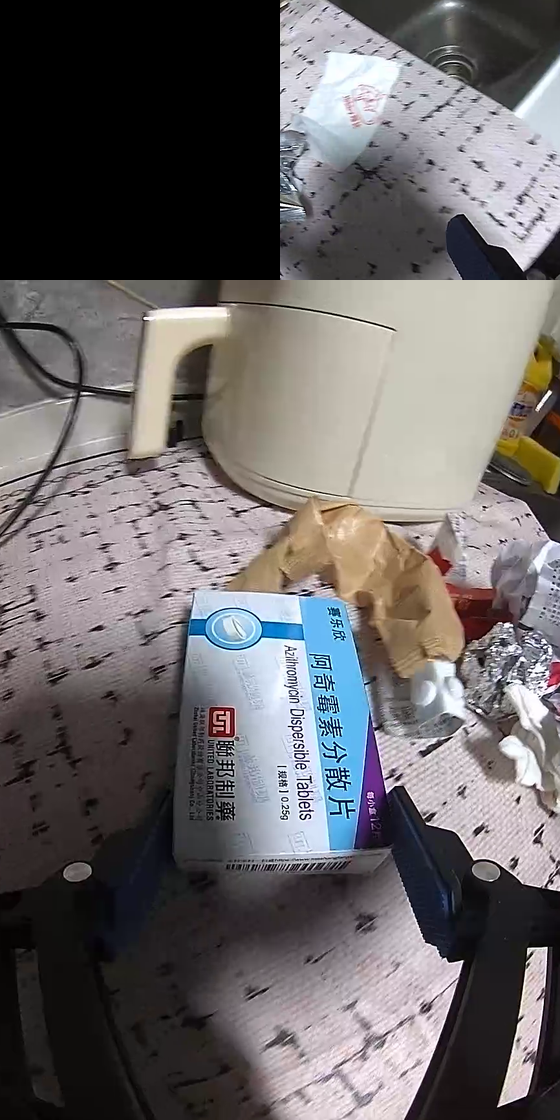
the white plastic bag at (351, 108) vs the steel sink at (469, 9), which is further away
Tell me briefly. -> The steel sink, by depth.
Tell me the distance from the camera to the surface at (457, 123). Tell me briefly. -> Depth: 23.9 centimetres.
Depth estimate for the surface at (525, 24), please. Tell me briefly. -> About 47.7 centimetres.
How far off is the steel sink at (469, 9) from the white plastic bag at (351, 108)? Tell me briefly. -> My estimate is 39.6 centimetres.
So how far away from us is the surface at (392, 81) in this picture? Tell me briefly. -> Roughly 26.1 centimetres.
What's the 3D distance the surface at (392, 81) to the surface at (346, 213)? Tell me briefly. -> Around 12.3 centimetres.
